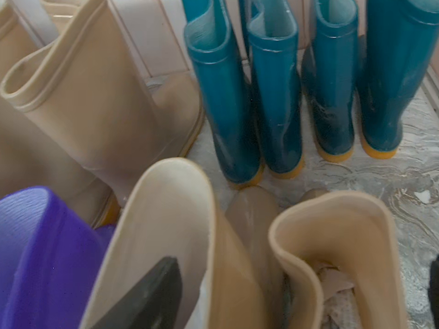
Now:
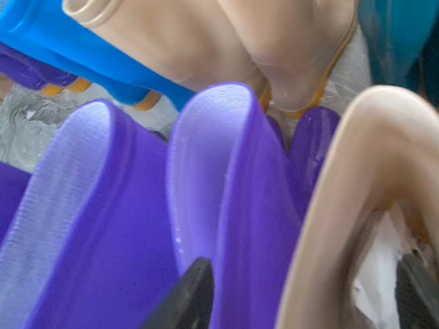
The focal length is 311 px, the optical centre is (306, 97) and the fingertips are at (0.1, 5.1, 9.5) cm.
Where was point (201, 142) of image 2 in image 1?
out of view
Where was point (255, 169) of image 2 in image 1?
[56, 268]
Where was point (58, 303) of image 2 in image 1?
out of view
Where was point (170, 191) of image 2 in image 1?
out of view
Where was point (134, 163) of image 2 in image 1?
out of view
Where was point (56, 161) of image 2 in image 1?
out of view
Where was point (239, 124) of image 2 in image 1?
[34, 226]
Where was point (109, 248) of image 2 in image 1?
out of view
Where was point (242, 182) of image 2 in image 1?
[37, 283]
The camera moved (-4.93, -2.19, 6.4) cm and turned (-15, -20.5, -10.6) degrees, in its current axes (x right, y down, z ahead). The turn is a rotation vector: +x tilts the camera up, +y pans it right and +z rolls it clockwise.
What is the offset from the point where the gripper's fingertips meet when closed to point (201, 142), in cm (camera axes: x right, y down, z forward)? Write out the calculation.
In image 1: out of view, so can't triangulate
Depth by eye ≈ 16.4 cm
Right of the camera ≈ -5.6 cm
Down from the camera ≈ 2.2 cm
From the fingertips = (right, down, depth) - fingertips = (-5.6, 2.2, 16.4) - (0.1, 5.1, 9.5) = (-5.7, -2.9, 6.9) cm
Would closing now pinch that exact spot? no
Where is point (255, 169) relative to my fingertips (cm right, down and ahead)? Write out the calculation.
In image 1: (56, 268)
Lens distortion: small
With the camera's turn undone = (56, 268) rotated by (15, 20.5, 10.6) degrees = (201, 126)
Disparity in x = 201 - 255 = -54 px
Pixels from centre = 201 - 306 = -105 px
Depth = (focal length · move right - pixels from centre · move ahead) / disparity = (311 · (-4.93) - (-105) · 6.4) / (-54) = (-1533.23 - (-672)) / (-54) = -861.23 / (-54) = 15.9 cm
Right of the camera ≈ -2.6 cm
Down from the camera ≈ 3.4 cm
From the fingertips = (right, down, depth) - fingertips = (-2.6, 3.4, 15.9) - (0.1, 5.1, 9.5) = (-2.7, -1.7, 6.4) cm
Would closing now pinch that exact spot? no
